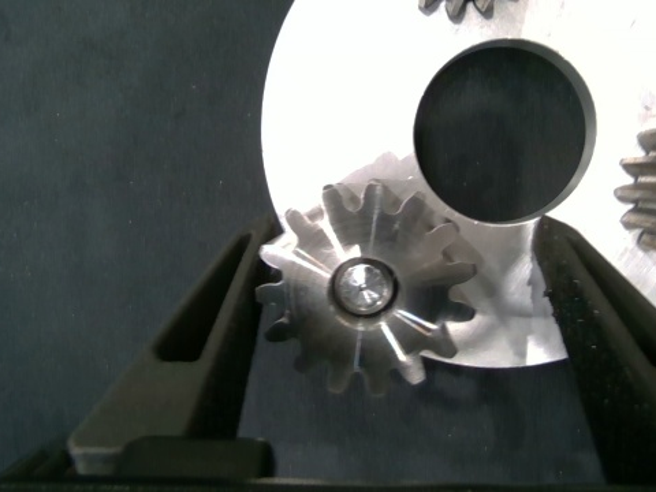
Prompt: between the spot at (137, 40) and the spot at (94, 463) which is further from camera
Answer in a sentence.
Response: Of the two, the spot at (137, 40) and the spot at (94, 463), the farther is the spot at (137, 40).

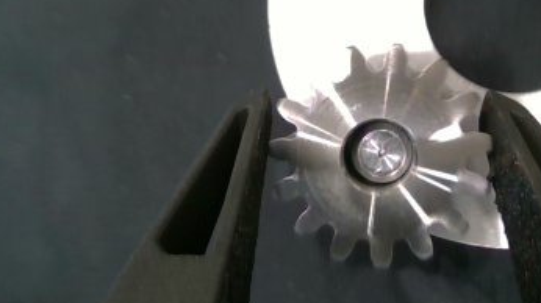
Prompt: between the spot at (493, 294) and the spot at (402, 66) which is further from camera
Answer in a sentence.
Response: Of the two, the spot at (493, 294) and the spot at (402, 66), the farther is the spot at (493, 294).

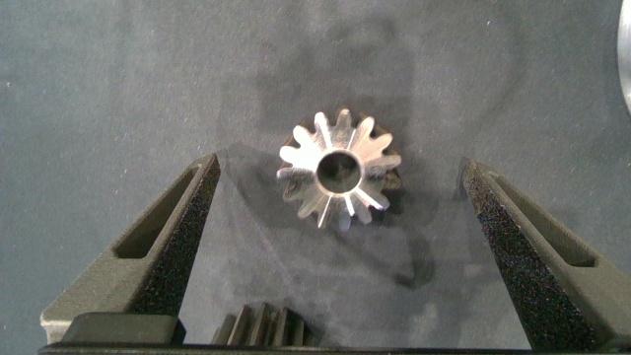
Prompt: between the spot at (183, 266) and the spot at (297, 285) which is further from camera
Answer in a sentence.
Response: Of the two, the spot at (183, 266) and the spot at (297, 285), the farther is the spot at (297, 285).

